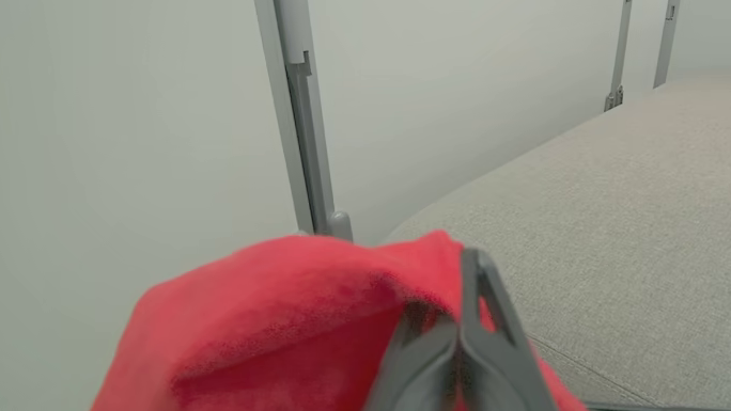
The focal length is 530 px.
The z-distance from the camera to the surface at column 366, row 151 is 88.8 centimeters.
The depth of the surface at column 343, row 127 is 84.1 centimeters.
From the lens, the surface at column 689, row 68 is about 129.4 centimeters away.
